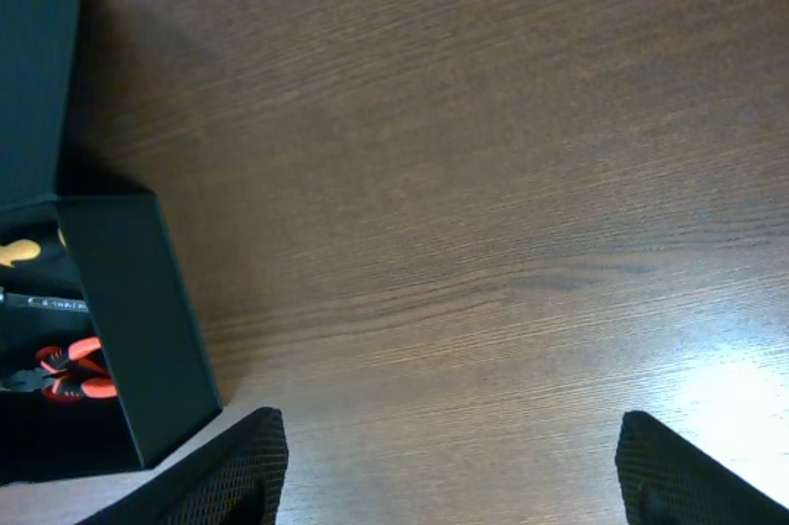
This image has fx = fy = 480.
In the unaltered camera image, is the black-and-yellow screwdriver seen at 27,246 to the right or left of the gripper? left
If you had to point to where the black-and-yellow screwdriver seen at 27,246 isn't, would you point left or right of centre? right
Pulling the pliers seen at 69,378 to centre it in the picture: is the trailing edge its right or left side? left
